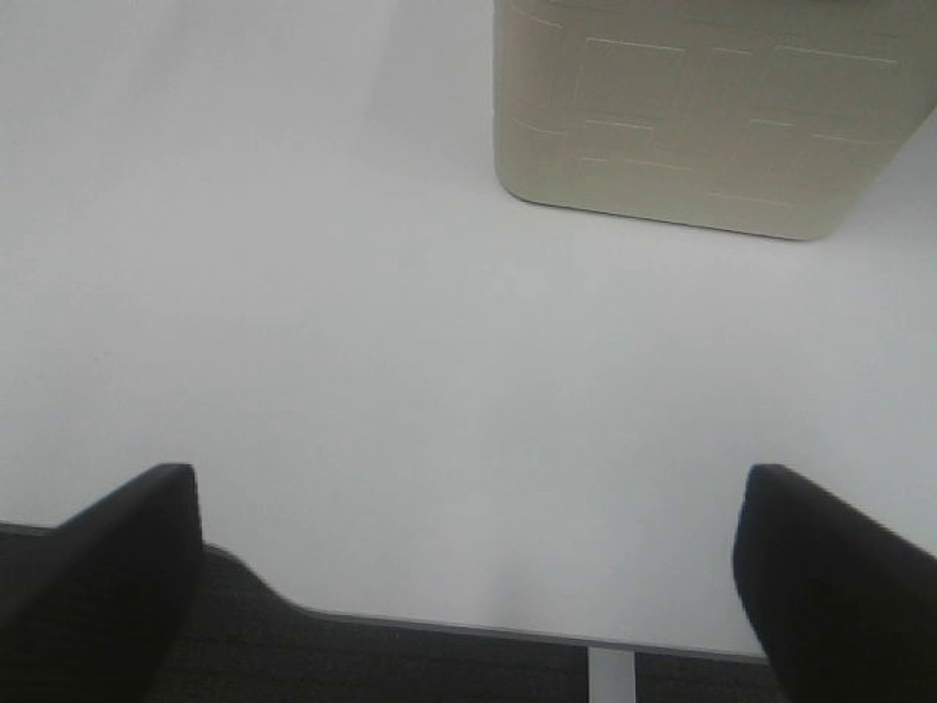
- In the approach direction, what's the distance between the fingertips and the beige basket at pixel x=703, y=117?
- 21.6 cm
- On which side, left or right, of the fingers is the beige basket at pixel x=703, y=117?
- right
